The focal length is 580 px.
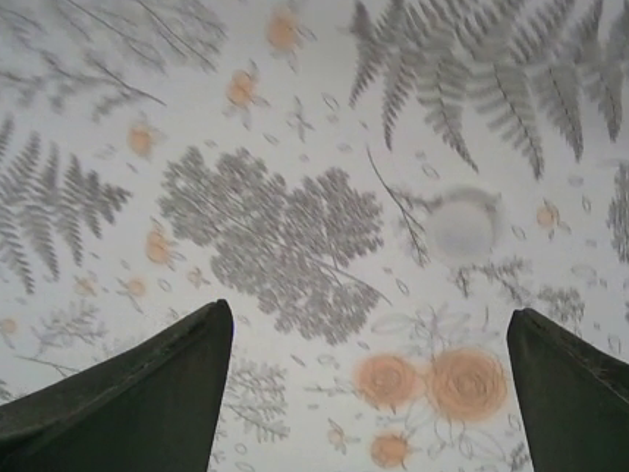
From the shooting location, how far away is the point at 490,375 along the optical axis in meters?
0.282

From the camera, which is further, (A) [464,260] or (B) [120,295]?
(B) [120,295]

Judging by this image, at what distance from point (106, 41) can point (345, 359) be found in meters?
0.208

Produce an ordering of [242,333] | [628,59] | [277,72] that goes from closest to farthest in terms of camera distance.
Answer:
[628,59], [277,72], [242,333]

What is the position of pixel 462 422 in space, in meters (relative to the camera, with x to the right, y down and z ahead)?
(0.076, 0.096, 0.289)

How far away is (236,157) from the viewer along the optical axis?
303mm

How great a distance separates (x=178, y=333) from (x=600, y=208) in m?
0.213

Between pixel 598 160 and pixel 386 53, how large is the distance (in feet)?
0.367

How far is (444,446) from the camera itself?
0.294 metres

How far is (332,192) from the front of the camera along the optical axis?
292mm

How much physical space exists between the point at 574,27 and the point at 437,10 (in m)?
0.062

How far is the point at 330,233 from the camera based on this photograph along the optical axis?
29.5 cm

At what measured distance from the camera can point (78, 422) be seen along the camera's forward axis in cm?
7.7

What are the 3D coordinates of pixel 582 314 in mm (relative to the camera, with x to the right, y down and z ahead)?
(129, 38, 265)

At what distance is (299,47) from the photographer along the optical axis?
0.938ft

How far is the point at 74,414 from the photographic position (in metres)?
0.080

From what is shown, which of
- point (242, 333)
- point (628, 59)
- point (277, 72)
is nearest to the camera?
point (628, 59)

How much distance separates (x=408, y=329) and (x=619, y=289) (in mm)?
104

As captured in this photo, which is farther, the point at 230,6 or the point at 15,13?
the point at 15,13

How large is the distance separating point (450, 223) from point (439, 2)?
0.104 meters

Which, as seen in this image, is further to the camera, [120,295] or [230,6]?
[120,295]

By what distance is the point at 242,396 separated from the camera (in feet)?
1.056

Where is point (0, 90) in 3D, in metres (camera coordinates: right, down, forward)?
(-0.171, -0.080, 0.336)
